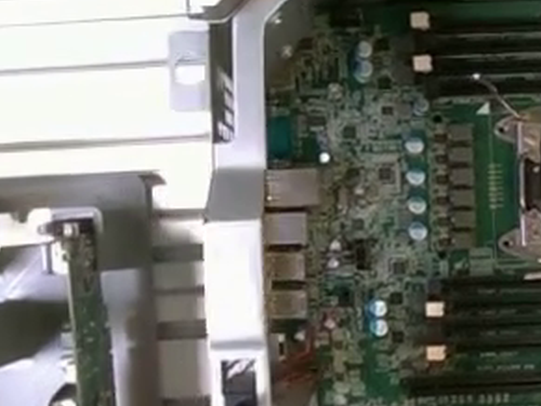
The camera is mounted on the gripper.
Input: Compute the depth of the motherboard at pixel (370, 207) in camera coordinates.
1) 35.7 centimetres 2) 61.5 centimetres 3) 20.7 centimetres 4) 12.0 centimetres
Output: 1
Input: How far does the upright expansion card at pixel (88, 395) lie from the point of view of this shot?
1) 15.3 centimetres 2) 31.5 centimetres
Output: 2
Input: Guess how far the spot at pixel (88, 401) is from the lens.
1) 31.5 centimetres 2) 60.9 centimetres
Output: 1
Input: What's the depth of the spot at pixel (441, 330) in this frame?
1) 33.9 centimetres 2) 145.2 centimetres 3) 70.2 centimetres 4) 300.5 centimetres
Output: 1
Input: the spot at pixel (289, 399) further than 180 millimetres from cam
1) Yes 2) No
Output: 1
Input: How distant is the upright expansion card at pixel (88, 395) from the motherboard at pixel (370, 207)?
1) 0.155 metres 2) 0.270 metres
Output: 1
